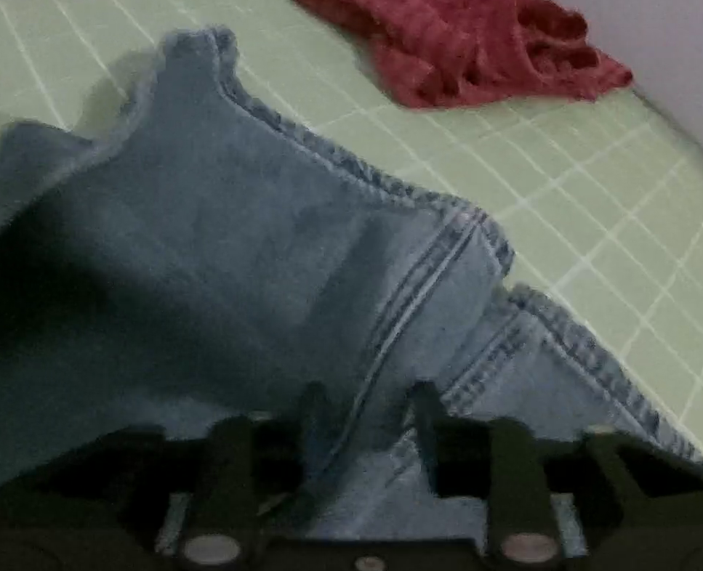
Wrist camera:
**Tell me: the point at column 619, row 349 or the red garment seen at column 457, row 32, which is nearer the camera?**
point at column 619, row 349

**From the camera, how far is the point at column 261, row 54 (centimetres)? Roughly is fine.**
31

